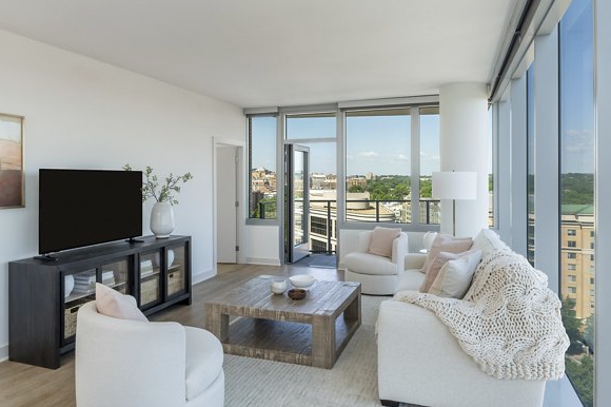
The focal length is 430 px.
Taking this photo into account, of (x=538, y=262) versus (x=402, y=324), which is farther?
(x=538, y=262)

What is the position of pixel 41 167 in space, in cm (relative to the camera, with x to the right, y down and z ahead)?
(-226, -31, 363)

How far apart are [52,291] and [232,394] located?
62.0 inches

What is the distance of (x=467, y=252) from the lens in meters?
3.44

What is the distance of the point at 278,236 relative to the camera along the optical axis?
712 cm

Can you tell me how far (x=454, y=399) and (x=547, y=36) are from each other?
8.29 ft

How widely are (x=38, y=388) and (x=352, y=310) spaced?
2.47 metres

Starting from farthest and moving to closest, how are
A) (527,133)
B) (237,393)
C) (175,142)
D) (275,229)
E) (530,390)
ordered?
(275,229) > (175,142) > (527,133) > (237,393) > (530,390)

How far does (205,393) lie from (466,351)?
1.38 meters

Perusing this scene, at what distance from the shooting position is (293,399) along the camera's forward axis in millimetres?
2619

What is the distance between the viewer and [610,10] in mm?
1657

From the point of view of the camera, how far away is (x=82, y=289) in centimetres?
350

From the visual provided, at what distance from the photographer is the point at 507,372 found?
86.5 inches

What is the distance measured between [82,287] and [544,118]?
378 centimetres

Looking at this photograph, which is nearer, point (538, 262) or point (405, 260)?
point (538, 262)

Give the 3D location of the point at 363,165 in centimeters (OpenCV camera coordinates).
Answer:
(92, -60, 669)

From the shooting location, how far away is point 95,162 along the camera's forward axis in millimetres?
4182

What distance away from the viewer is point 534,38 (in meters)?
3.08

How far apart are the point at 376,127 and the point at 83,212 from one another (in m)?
4.37

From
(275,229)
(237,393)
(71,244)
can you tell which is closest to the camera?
(237,393)

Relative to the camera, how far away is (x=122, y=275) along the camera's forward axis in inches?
155

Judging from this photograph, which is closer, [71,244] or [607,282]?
[607,282]

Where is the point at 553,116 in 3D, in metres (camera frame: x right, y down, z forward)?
(1.74, -0.61, 3.01)
